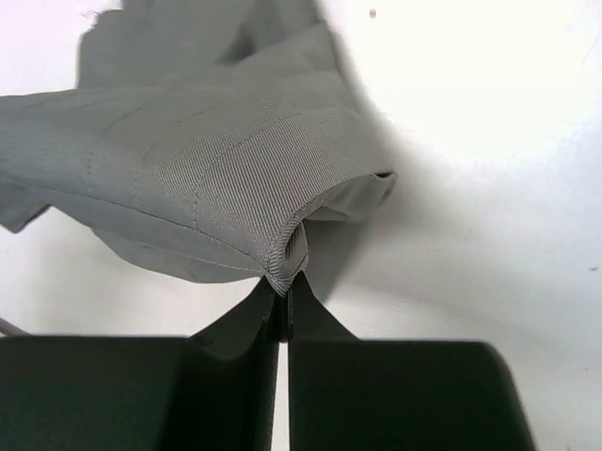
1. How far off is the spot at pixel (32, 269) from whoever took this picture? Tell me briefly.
The spot at pixel (32, 269) has a depth from the camera of 0.596 m.
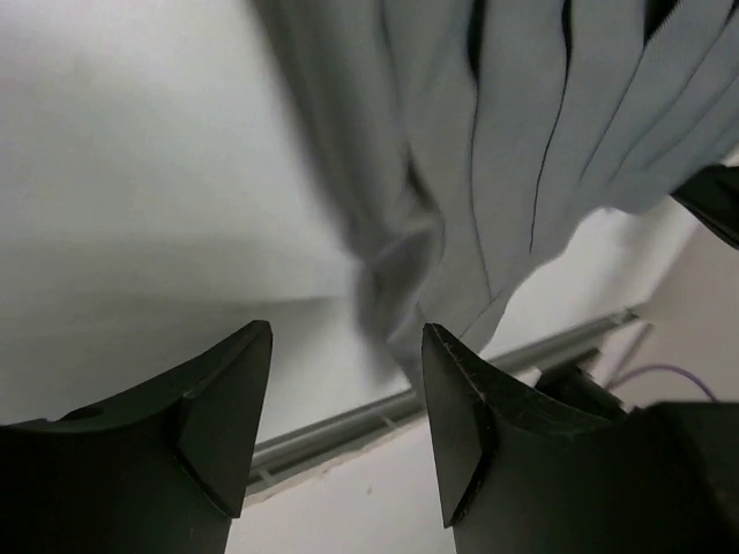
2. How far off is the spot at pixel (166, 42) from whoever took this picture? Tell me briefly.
The spot at pixel (166, 42) has a depth from the camera of 0.093 m.
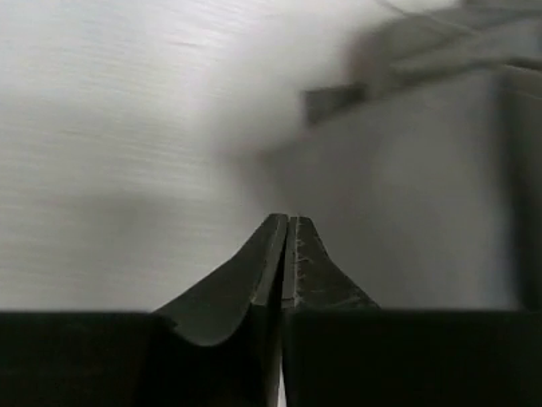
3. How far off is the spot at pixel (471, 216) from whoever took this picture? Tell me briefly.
The spot at pixel (471, 216) has a depth from the camera of 0.238 m.
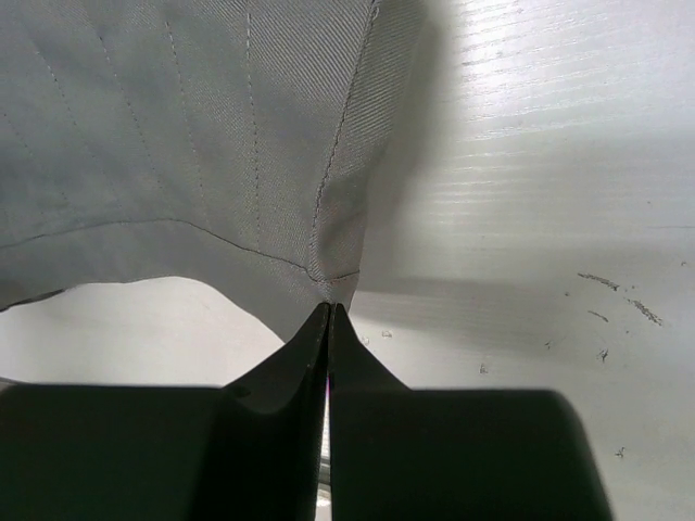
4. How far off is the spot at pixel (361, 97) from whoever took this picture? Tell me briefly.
The spot at pixel (361, 97) has a depth from the camera of 0.145 m.
